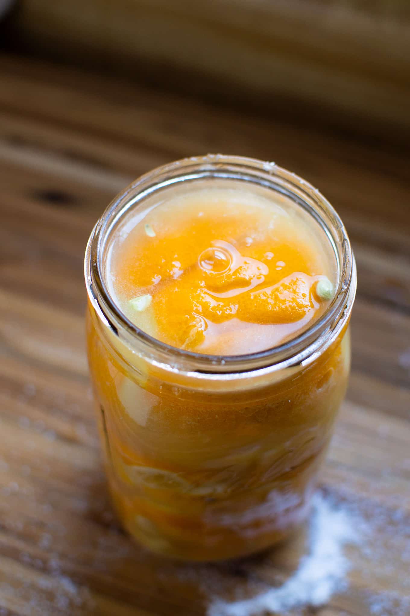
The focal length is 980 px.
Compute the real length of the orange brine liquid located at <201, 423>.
0.125 m
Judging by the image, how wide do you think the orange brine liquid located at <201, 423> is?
0.085 m
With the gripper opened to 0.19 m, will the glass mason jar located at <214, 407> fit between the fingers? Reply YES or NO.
YES
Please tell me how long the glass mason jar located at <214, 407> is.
0.133 m
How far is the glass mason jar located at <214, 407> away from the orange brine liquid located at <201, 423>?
0.008 m
